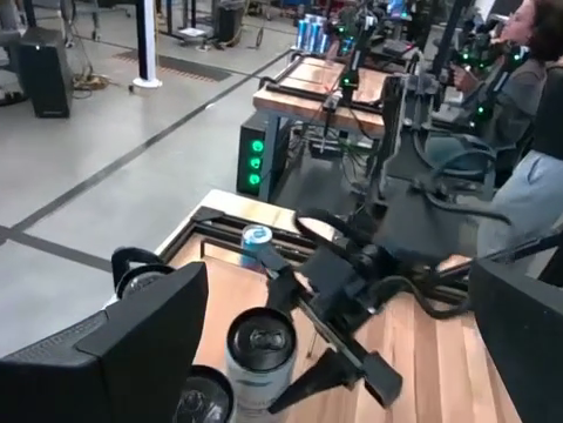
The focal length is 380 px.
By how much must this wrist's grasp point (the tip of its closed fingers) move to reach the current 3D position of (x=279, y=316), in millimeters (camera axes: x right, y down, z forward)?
(-17, 65, 198)

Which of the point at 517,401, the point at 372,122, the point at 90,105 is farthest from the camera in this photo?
the point at 90,105

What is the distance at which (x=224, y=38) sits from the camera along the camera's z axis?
5555 millimetres

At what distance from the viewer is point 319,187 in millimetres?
2663

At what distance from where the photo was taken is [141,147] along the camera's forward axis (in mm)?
3012

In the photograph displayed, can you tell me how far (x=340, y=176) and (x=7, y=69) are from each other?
2.978 m

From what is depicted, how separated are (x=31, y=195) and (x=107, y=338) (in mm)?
2677

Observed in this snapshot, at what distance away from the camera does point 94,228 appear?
2.131m

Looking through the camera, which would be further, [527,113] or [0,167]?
[0,167]

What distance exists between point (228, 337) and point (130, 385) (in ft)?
0.787

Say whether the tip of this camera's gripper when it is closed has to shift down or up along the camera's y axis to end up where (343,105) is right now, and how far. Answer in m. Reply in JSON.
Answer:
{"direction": "up", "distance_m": 0.531}

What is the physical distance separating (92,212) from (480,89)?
2203 millimetres

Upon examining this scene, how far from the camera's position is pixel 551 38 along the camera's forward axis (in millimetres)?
1656

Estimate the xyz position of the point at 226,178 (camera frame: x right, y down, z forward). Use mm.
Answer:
(-386, -239, 2755)

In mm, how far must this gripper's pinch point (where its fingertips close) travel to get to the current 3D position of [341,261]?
215

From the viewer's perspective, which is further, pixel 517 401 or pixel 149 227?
pixel 149 227

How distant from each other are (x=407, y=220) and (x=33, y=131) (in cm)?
341.7

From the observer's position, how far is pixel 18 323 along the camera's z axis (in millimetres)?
1569

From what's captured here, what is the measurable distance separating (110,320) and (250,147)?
237.7 centimetres

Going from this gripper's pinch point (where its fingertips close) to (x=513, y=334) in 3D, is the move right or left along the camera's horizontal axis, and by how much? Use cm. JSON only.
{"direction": "right", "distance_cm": 3.6}

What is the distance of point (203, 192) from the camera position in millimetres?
2574

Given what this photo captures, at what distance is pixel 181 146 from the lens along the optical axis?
3.114 meters

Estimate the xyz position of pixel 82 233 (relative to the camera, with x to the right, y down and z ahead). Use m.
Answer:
(-1.065, 0.117, 2.090)

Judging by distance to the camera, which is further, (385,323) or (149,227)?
(149,227)

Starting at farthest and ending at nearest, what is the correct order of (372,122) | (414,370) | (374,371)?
(372,122)
(414,370)
(374,371)

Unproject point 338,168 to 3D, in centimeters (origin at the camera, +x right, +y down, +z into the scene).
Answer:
(44.2, -33.0, 291.9)

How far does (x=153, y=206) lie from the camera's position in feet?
7.814
